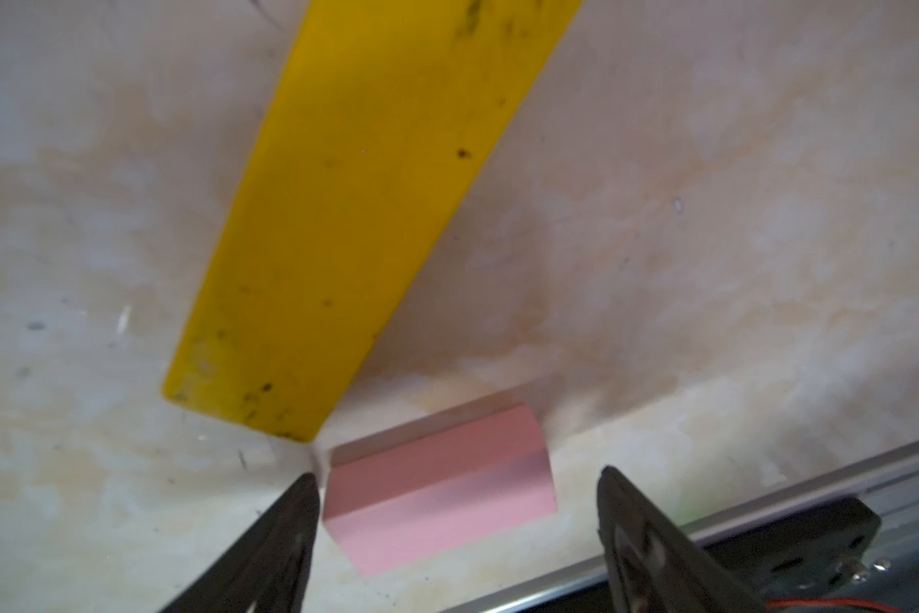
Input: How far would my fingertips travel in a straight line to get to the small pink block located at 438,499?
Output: 0.005 m
